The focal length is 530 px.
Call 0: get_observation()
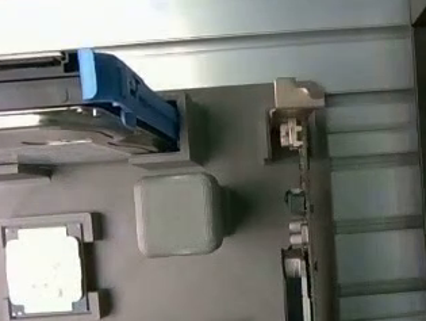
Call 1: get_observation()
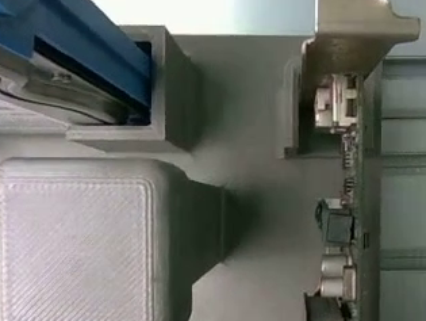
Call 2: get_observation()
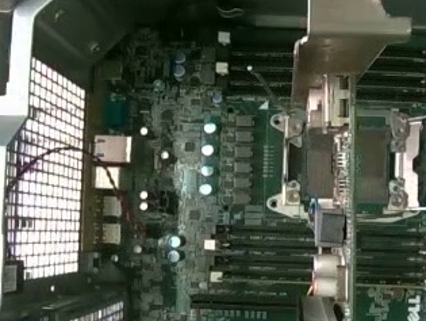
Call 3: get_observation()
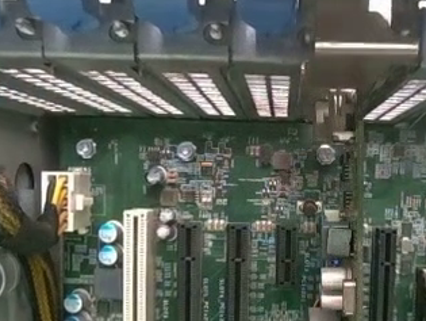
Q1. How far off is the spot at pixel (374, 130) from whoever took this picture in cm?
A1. I'd say 21.9 cm.

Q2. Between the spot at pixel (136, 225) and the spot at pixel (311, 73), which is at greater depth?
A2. The spot at pixel (136, 225) is the more distant one.

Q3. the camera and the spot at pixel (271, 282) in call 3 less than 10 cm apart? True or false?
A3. False.

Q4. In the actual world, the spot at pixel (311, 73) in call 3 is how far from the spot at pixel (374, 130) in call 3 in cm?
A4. Estimated: 9.9 cm.

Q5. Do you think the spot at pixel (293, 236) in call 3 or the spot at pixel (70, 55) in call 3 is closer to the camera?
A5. The spot at pixel (70, 55) in call 3 is nearer the lens.

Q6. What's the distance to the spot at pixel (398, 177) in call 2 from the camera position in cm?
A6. 33.8 cm or so.

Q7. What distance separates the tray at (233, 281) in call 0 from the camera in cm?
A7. Close to 32.4 cm.

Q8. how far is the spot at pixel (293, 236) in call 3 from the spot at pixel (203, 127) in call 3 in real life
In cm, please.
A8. Best guess: 5.9 cm.

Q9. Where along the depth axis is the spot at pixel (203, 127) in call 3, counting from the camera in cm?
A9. That's 22.8 cm.

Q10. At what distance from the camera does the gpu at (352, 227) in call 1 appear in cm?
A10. Roughly 14.8 cm.

